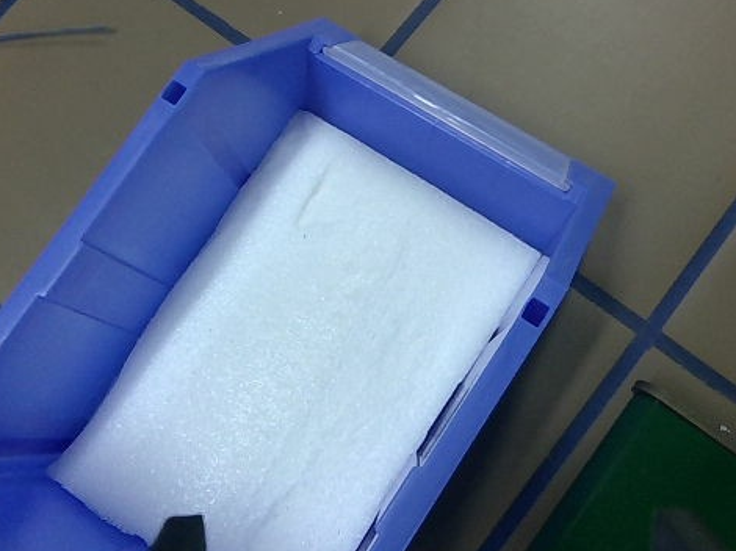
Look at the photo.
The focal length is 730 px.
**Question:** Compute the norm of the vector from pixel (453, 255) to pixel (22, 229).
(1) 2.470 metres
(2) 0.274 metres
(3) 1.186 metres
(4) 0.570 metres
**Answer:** 2

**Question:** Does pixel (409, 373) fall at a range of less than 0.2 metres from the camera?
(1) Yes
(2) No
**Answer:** 2

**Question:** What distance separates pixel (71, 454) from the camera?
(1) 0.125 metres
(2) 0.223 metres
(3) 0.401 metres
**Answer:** 3

